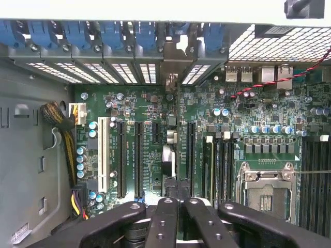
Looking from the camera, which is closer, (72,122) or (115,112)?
(72,122)

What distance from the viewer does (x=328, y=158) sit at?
0.815 ft

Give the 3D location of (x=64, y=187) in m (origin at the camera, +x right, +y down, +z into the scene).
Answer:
(-0.112, 0.068, 0.224)

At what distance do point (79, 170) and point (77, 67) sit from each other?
0.420ft

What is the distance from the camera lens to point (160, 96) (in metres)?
0.24

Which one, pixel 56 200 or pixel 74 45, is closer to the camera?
pixel 74 45

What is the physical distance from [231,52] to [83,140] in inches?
7.32

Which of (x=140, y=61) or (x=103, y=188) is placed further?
(x=103, y=188)

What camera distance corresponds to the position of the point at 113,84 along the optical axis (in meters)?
0.23

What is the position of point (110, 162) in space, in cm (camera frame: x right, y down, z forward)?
(-6.4, 4.2, 24.0)

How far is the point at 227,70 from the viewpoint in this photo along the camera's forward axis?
0.23 meters

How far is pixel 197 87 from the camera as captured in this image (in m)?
0.24

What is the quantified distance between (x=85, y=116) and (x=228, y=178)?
184 millimetres

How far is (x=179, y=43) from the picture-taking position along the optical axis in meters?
0.13

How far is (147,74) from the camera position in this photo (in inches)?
7.11

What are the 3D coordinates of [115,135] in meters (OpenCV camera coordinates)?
(-0.058, 0.010, 0.239)

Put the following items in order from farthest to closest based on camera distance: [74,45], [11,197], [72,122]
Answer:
[72,122]
[11,197]
[74,45]

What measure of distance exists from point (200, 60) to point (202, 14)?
1.77 inches

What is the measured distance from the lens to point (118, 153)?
240 millimetres

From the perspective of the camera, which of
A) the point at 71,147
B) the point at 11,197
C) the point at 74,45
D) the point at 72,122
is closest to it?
the point at 74,45

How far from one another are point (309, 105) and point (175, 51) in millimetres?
206

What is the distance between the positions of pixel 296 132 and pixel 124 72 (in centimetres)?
21.5

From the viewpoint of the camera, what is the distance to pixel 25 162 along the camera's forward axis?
16.0 cm
